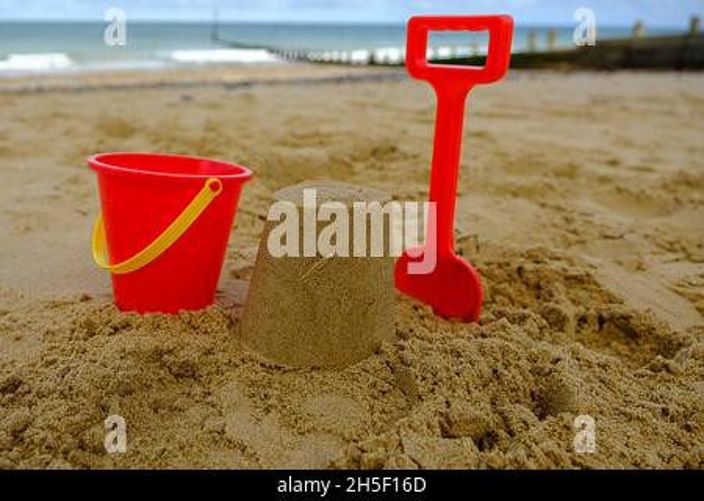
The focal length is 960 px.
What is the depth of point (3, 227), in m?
1.26
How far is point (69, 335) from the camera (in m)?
0.94
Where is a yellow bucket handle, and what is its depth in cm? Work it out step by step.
Pixel: (160, 240)
Opposite edges: (99, 265), (221, 191)
Size in the image = √((221 - 99)² + (265 - 191)²) = 143 px
Actual size ≈ 13.9 cm
Distance = focal length × actual size / size in the image = 960 × 13.9 / 143 = 93.3 cm
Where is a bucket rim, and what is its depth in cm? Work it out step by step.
Pixel: (113, 168)
Opposite edges: (88, 162), (251, 173)
Size in the image = √((251 - 88)² + (173 - 162)²) = 163 px
Actual size ≈ 16.3 cm
Distance = focal length × actual size / size in the image = 960 × 16.3 / 163 = 96.0 cm
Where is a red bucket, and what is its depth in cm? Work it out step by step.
Pixel: (165, 227)
Opposite edges: (155, 310), (172, 155)
Size in the image = √((172 - 155)² + (310 - 155)²) = 156 px
Actual size ≈ 15.6 cm
Distance = focal length × actual size / size in the image = 960 × 15.6 / 156 = 96.0 cm
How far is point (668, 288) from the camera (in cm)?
113.7
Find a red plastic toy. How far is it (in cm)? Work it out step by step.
Pixel: (452, 94)
Opposite edges: (437, 313), (462, 16)
Size in the image = √((462 - 437)² + (313 - 16)²) = 298 px
Actual size ≈ 31.7 cm
Distance = focal length × actual size / size in the image = 960 × 31.7 / 298 = 102.1 cm
